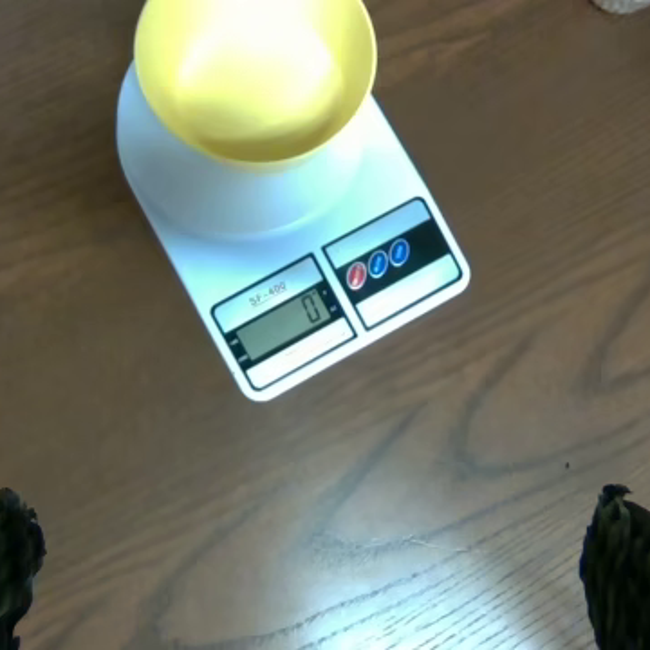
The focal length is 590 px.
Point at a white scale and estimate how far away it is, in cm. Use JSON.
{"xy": [309, 246], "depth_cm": 33.8}
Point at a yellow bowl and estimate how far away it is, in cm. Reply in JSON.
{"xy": [253, 65], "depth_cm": 32.6}
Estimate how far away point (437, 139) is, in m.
0.373
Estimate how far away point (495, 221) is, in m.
0.368
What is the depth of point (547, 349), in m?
0.358
